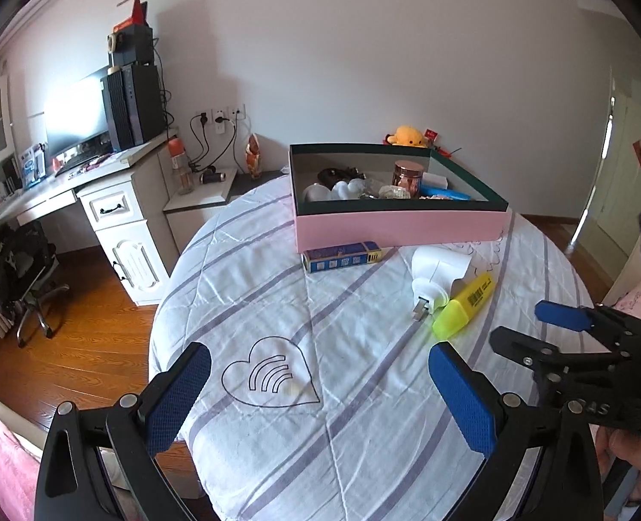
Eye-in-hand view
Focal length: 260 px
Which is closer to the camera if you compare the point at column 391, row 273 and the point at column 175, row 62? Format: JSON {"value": "point at column 391, row 273"}
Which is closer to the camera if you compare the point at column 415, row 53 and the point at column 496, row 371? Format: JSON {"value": "point at column 496, row 371"}
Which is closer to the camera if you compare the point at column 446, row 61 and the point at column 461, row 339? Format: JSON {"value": "point at column 461, row 339"}
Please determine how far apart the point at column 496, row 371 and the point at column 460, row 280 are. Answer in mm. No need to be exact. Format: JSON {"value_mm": 107}
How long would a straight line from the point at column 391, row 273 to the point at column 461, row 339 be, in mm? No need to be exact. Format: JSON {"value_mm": 98}
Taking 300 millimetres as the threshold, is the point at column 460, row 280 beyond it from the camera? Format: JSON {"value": false}
